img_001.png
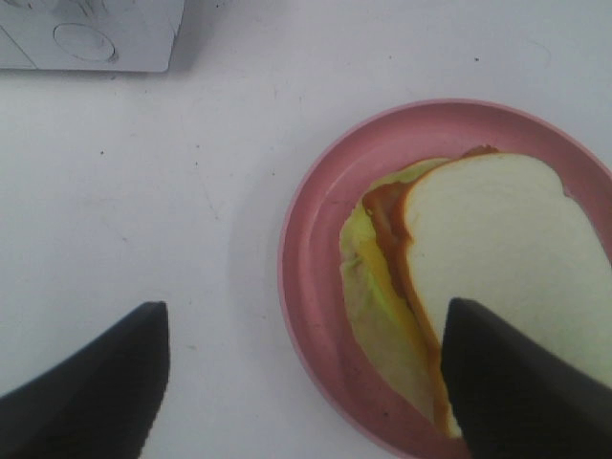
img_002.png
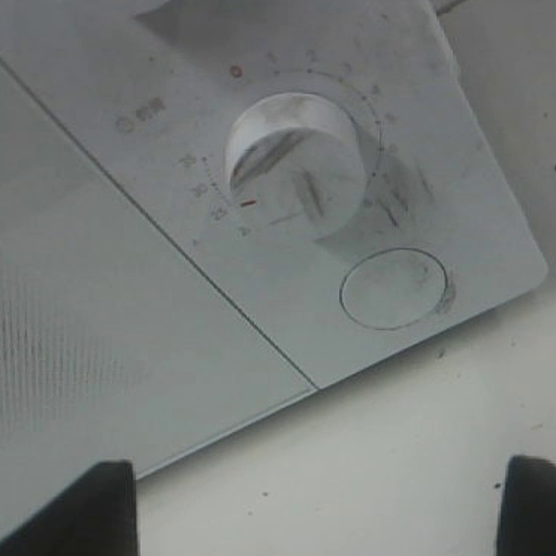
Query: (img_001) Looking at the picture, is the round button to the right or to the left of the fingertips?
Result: left
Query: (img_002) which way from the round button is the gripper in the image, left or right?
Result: left
